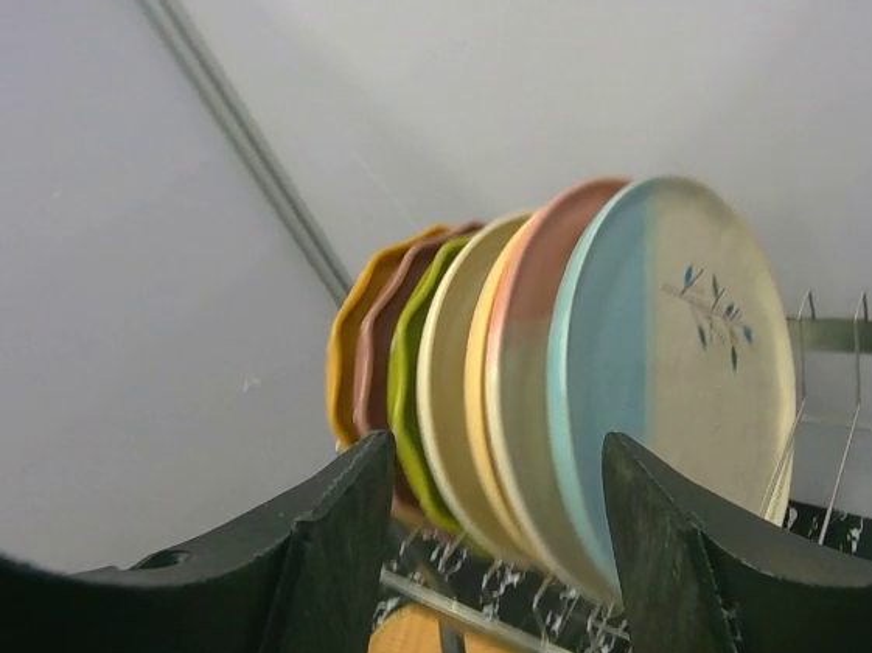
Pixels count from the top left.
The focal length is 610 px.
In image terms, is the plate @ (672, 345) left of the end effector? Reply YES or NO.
NO
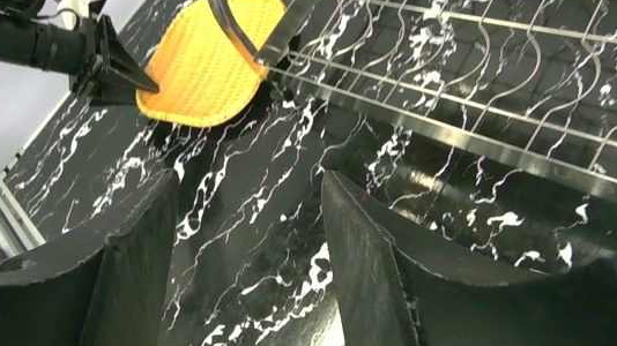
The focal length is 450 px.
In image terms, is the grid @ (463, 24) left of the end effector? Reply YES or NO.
NO
